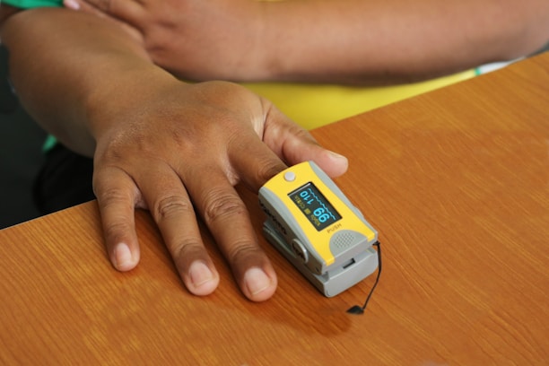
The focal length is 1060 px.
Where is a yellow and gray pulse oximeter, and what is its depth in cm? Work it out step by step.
Location: (318, 228)
Endpoints: (275, 176), (358, 282)
Size in pixels = sqrt((358 - 275)^2 + (282 - 176)^2) = 135 px
Actual size ≈ 5.6 cm
Distance = focal length * actual size / size in pixels = 1060 * 5.6 / 135 = 44.0 cm
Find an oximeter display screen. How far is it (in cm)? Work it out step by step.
Location: (314, 206)
Endpoints: (297, 188), (331, 223)
Size in pixels = sqrt((331 - 297)^2 + (223 - 188)^2) = 49 px
Actual size ≈ 2.1 cm
Distance = focal length * actual size / size in pixels = 1060 * 2.1 / 49 = 45.4 cm
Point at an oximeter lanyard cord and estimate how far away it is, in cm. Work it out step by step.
Location: (363, 307)
Endpoints: (358, 313), (380, 246)
Size in pixels = sqrt((380 - 358)^2 + (313 - 246)^2) = 71 px
Actual size ≈ 2.9 cm
Distance = focal length * actual size / size in pixels = 1060 * 2.9 / 71 = 43.3 cm
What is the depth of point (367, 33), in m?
0.630
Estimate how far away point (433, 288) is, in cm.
43.8
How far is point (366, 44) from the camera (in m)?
0.632
